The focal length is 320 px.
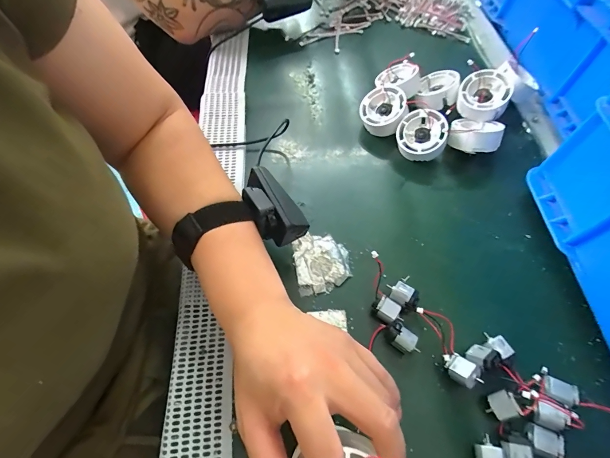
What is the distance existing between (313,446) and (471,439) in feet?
0.55

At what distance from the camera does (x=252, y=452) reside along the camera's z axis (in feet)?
0.56

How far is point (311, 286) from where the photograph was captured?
304 mm

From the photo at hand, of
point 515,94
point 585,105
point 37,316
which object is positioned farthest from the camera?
point 515,94

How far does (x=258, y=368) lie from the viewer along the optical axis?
0.18m

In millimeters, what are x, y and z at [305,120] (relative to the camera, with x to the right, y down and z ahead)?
(0, -146, 431)

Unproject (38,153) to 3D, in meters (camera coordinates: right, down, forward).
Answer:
(-0.125, -0.035, 0.149)

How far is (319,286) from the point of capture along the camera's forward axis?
0.998 feet

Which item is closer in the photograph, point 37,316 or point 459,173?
point 37,316

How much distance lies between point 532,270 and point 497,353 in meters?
0.11

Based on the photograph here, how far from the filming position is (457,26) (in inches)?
20.49

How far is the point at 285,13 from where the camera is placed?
18.54 inches

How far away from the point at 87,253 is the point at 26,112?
7.0 centimetres

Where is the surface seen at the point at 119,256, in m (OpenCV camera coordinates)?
(-0.109, 0.016, 0.186)

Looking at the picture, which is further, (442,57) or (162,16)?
(442,57)

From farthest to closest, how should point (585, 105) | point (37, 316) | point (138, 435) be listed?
point (585, 105) > point (138, 435) > point (37, 316)

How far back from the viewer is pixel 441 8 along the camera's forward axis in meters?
0.52

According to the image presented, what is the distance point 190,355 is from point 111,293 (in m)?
0.11

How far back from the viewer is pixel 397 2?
0.56m

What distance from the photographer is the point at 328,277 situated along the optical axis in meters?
0.31

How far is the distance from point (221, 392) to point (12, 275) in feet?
0.57

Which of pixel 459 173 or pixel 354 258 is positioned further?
pixel 459 173

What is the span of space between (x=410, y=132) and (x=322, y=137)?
0.11 metres
